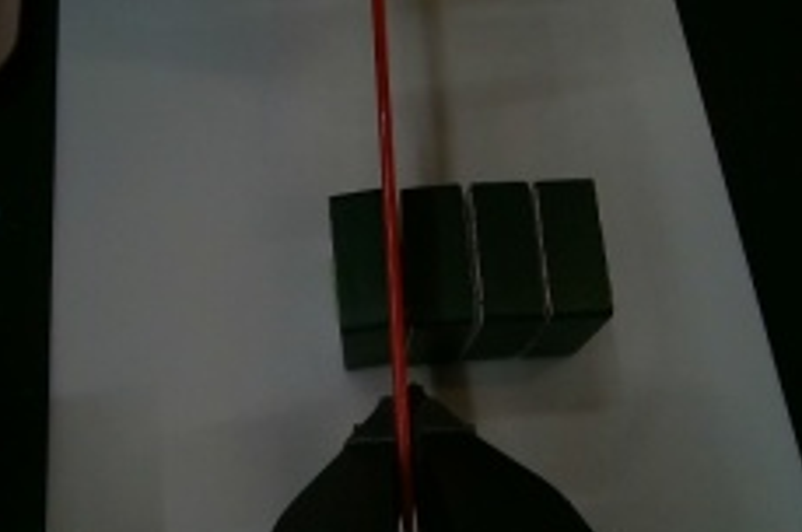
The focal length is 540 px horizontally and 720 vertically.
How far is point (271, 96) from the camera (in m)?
0.203
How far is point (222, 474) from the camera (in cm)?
17.7
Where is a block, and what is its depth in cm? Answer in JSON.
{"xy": [502, 218], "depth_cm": 15.4}
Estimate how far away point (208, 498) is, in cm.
17.5
